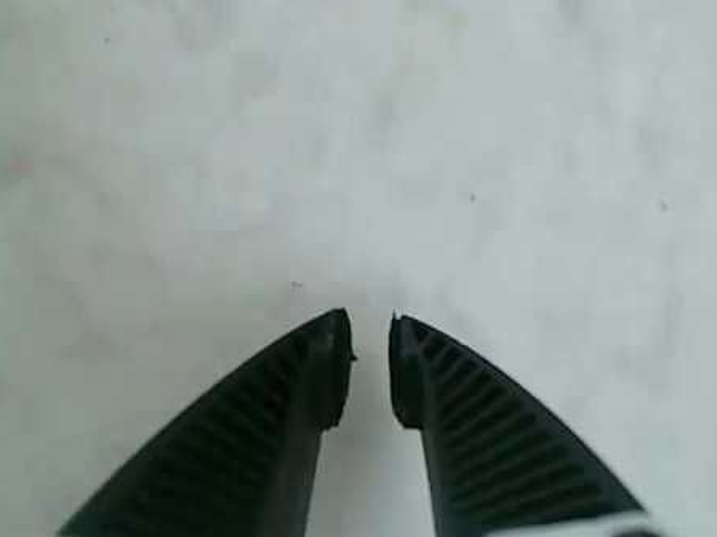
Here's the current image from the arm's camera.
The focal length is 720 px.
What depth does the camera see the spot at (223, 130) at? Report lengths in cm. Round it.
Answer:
I'd estimate 14 centimeters.
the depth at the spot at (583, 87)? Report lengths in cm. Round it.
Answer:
The depth is 14 centimeters.
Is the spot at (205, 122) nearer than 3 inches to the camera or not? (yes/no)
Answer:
No
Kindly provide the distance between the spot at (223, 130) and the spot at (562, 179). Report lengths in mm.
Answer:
About 67 millimeters.
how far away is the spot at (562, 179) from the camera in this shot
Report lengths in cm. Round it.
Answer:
About 14 centimeters.
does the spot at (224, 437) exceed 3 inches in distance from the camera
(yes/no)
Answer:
Yes
